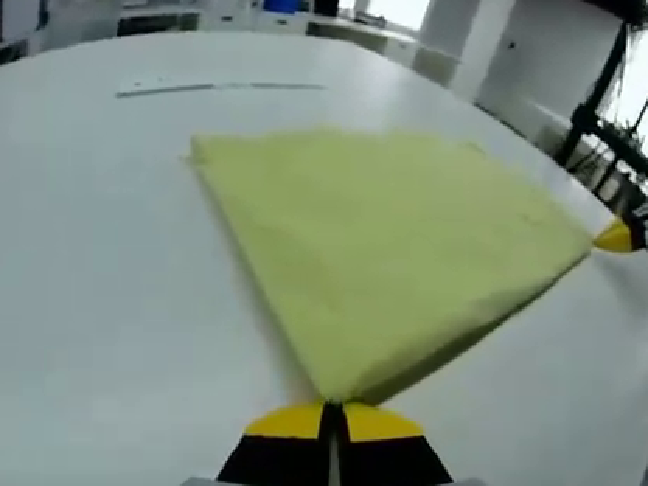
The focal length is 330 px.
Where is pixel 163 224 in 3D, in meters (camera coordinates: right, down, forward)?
(-0.092, -0.012, 0.174)

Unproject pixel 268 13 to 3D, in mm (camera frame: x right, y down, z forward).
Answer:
(-397, -1623, 1890)

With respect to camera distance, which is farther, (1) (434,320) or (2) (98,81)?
(2) (98,81)

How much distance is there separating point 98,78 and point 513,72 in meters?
5.136

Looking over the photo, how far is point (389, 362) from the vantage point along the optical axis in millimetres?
132

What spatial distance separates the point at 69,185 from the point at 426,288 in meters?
0.245

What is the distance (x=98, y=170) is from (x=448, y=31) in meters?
4.579

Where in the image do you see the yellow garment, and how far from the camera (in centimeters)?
(383, 239), 19.5 centimeters

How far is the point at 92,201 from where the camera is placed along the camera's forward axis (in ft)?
0.571

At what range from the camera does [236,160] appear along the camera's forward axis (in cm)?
23.2

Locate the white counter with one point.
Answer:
[22, 272]

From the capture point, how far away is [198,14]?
5.492ft

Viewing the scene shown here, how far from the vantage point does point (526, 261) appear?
0.723 feet

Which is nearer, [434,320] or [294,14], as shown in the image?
[434,320]

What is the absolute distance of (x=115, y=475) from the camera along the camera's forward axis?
7.7 centimetres

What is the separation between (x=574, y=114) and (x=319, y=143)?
75.0cm

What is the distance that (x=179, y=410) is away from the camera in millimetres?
104

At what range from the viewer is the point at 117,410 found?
95 millimetres

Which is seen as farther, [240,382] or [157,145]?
[157,145]
